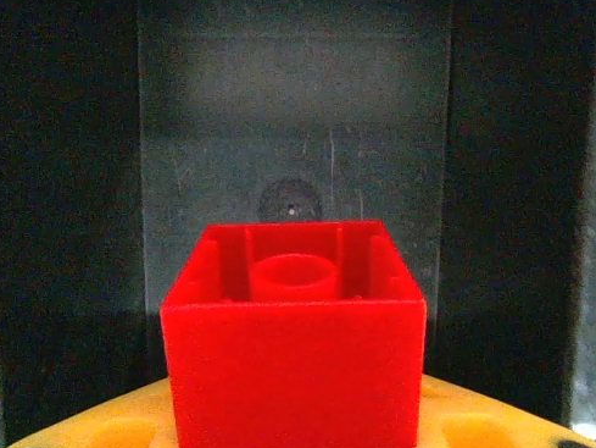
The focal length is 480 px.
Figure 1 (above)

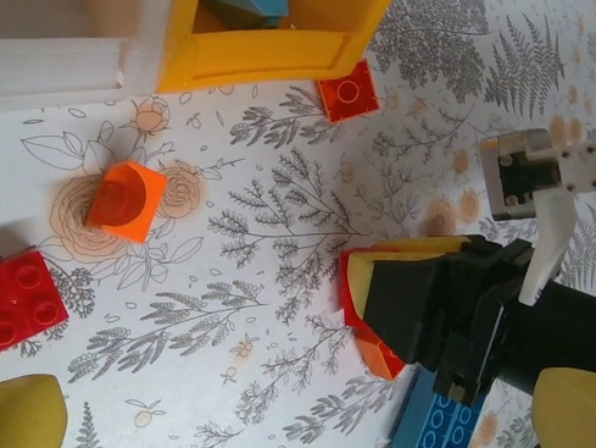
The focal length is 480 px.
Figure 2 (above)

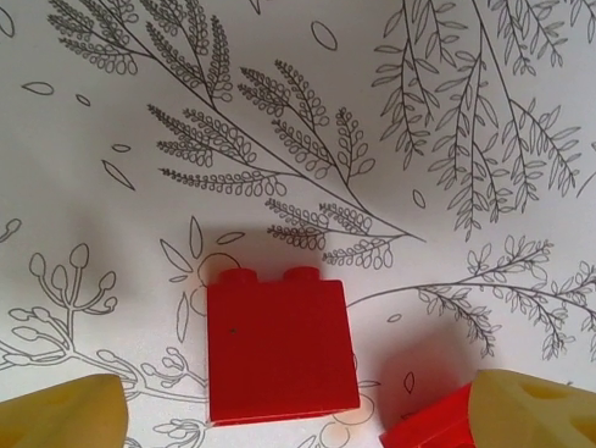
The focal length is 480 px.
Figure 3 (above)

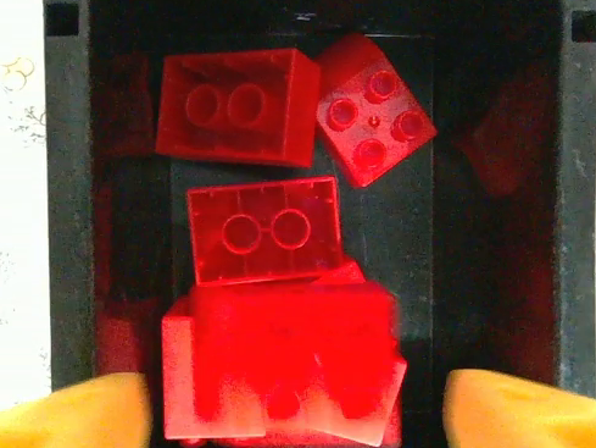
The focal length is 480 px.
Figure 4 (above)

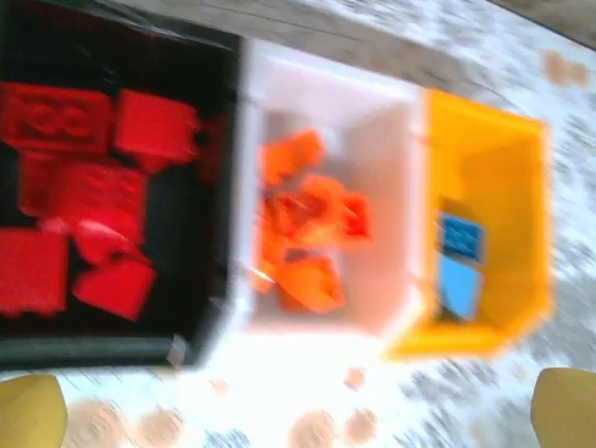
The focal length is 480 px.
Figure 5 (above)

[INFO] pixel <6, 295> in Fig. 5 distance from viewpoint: 226 mm.
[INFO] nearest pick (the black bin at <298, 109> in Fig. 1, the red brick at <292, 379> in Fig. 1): The red brick.
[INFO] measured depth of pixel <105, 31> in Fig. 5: 224 mm.
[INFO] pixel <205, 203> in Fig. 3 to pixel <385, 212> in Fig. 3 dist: 46 mm.
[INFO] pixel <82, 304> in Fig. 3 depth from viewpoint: 113 mm.
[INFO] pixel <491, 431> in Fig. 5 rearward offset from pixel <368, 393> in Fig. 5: 54 mm.
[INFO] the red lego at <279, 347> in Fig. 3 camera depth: 104 mm.
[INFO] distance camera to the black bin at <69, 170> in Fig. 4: 97 mm.
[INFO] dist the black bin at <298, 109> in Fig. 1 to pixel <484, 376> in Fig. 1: 93 mm.
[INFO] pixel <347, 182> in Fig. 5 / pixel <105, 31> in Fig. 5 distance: 191 mm.
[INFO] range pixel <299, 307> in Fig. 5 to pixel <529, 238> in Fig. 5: 179 mm.
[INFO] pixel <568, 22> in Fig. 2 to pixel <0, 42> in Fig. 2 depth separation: 347 mm.
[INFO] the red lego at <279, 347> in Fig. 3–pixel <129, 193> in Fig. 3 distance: 49 mm.
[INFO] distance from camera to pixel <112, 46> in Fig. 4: 108 mm.
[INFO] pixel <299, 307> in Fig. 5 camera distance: 319 mm.
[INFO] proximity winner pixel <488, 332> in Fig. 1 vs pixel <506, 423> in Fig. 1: Pixel <506, 423> in Fig. 1.
